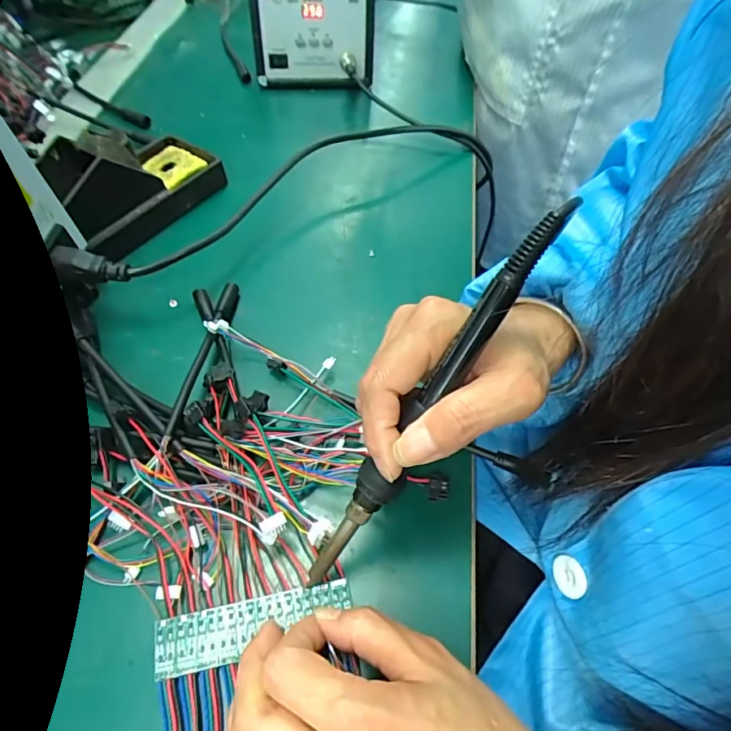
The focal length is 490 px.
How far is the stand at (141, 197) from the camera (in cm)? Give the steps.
Opposite edges: (45, 181), (228, 181)
True size: about 15.2 cm
Size in pixels = 228 - 45 = 183 px
Depth = focal length * true size / size in pixels = 490 * 15.2 / 183 = 40.7 cm
